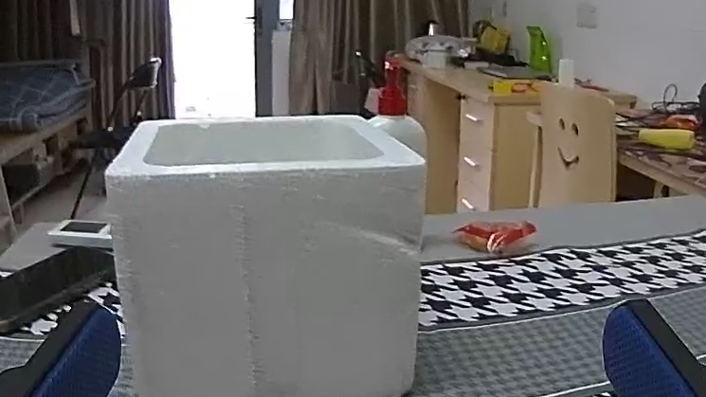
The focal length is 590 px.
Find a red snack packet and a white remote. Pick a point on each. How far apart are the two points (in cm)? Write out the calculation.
Red snack packet: at (494, 233), depth ≈ 60.2 cm
White remote: at (81, 230), depth ≈ 59.3 cm
Difference in the image plane ≈ 45.3 cm
Depth difference = 60.2 − 59.3 = 0.9 cm
Total distance = √(difference in the image plane² + depth difference²) = √(45.3² + 0.9²) = 45.3 cm
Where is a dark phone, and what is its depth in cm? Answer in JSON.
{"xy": [34, 289], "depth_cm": 46.1}
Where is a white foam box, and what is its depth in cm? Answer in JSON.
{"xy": [265, 261], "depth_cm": 31.3}
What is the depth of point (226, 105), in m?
4.047
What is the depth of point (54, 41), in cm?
356.1
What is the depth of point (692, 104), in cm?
146.3
